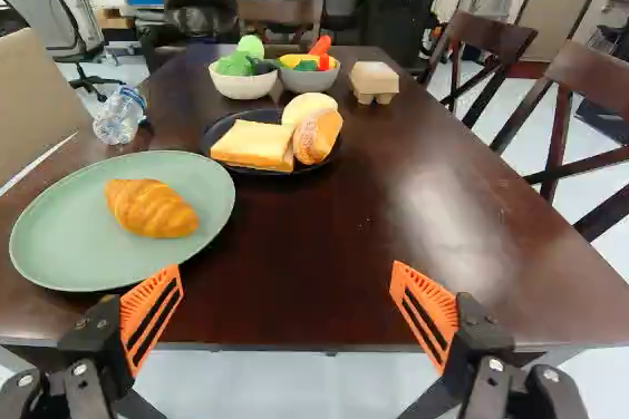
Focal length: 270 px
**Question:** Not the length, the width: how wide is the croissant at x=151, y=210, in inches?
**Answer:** About 2.7 in

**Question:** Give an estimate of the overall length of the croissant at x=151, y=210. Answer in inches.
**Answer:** About 3.8 in

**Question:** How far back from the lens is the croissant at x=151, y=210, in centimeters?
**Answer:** About 29.7 cm

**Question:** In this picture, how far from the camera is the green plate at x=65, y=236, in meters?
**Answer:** About 0.305 m

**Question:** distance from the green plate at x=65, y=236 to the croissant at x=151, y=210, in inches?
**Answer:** About 4.3 in

